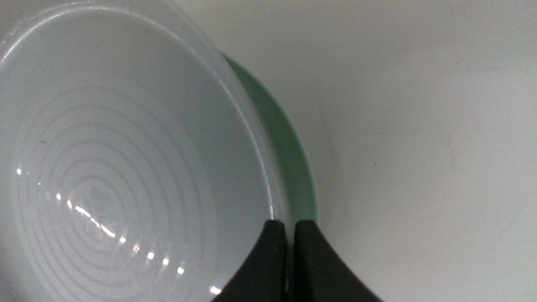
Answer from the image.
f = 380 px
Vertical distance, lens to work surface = 0.197 m
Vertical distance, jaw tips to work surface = 0.082 m
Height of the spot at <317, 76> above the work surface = 0.000 m
